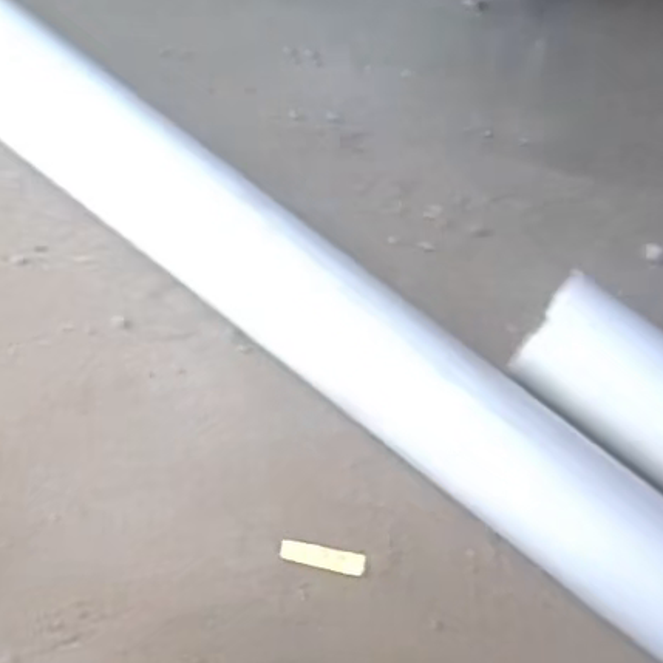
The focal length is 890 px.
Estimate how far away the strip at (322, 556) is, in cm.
67.1
